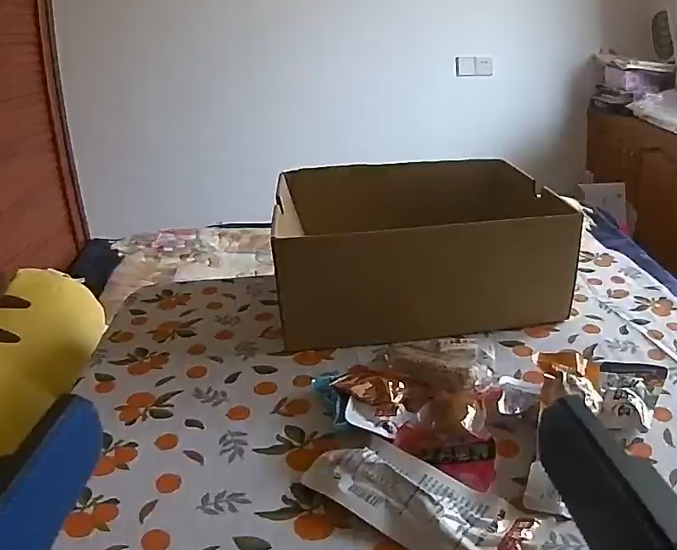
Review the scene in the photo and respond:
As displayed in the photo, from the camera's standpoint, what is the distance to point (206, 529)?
0.32 metres

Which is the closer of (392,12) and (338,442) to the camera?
(338,442)

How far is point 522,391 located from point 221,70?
6.609 feet

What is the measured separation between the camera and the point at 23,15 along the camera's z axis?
0.95 meters

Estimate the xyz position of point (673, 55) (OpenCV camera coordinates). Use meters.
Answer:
(1.571, -0.997, 1.917)

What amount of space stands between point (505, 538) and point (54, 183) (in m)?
1.25

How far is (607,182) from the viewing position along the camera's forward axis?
217.3 cm

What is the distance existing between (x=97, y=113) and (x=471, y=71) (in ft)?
5.50

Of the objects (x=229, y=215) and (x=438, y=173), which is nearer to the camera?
(x=438, y=173)

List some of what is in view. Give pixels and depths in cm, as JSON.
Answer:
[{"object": "open-topped box", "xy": [425, 274], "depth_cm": 48.4}, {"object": "worktop", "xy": [190, 504], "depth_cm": 33.8}]

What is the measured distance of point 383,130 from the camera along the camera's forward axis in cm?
223.3

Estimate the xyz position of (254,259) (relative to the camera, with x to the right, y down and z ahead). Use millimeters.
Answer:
(-225, -41, 1395)

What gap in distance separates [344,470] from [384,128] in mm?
2041

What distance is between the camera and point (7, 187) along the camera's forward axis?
36.65 inches

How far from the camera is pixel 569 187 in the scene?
239.9 centimetres

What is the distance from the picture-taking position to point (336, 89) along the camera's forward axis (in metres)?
2.14

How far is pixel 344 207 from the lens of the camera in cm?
68.8

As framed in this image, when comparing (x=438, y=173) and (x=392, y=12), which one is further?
(x=392, y=12)
